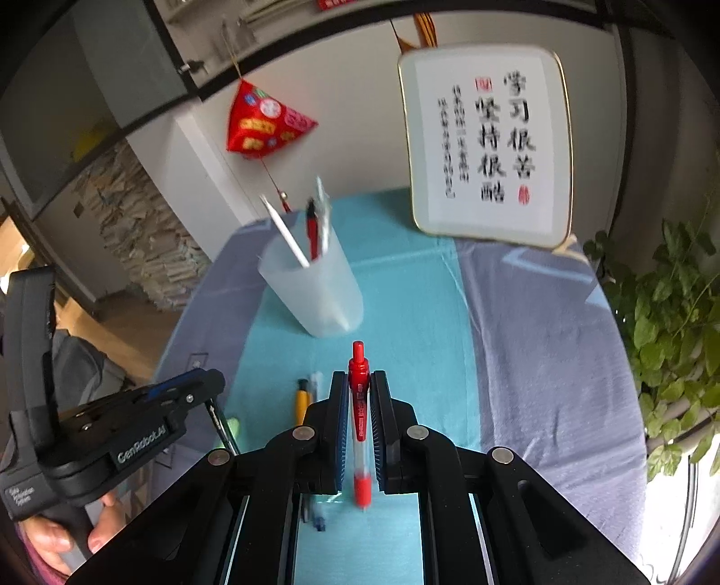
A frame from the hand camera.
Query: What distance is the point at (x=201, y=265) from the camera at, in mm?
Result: 1063
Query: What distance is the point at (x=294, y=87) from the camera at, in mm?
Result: 456
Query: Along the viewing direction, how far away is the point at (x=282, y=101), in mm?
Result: 483
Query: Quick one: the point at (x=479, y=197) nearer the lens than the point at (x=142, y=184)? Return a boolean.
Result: true
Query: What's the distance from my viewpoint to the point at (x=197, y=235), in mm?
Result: 792
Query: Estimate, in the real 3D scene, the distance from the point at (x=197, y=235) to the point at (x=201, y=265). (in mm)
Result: 313
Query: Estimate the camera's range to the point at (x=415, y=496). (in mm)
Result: 163
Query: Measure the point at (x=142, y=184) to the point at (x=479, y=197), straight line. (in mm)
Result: 1099
